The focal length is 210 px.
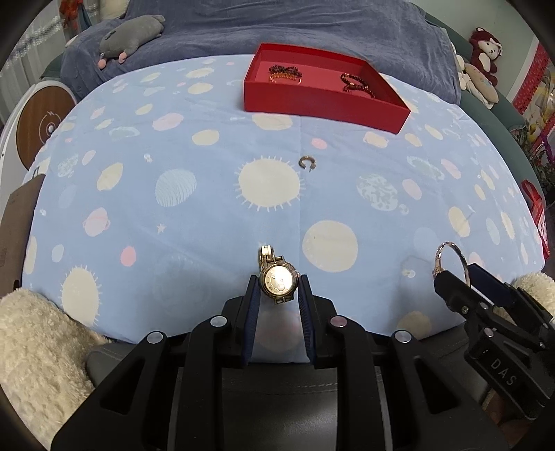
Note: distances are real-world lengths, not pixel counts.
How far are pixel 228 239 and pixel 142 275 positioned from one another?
8.4 cm

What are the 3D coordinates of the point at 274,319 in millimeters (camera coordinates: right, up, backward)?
(-2, -69, -148)

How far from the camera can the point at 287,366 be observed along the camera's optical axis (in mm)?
131

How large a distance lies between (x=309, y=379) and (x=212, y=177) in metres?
0.200

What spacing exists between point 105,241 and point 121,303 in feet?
0.220

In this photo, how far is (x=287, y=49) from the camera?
0.345 metres

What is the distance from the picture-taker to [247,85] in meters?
0.226

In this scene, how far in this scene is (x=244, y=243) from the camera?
17.5cm

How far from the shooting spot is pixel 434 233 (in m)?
0.197

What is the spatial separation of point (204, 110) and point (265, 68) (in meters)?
0.200

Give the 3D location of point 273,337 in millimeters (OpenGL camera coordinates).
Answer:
(-3, -82, -141)

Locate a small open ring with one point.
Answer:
[306,162]

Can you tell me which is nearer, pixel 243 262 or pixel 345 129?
pixel 243 262

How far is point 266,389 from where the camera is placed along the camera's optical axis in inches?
4.66

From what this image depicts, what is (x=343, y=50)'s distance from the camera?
692 millimetres

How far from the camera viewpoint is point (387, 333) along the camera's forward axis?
0.145 meters

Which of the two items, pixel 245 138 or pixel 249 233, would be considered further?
pixel 245 138

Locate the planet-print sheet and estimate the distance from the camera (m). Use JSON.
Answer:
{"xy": [207, 194], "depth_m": 0.195}

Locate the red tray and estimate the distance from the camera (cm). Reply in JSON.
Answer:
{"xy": [322, 102], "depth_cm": 24.7}

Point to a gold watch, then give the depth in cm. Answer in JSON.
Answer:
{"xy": [278, 280], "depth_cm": 11.8}
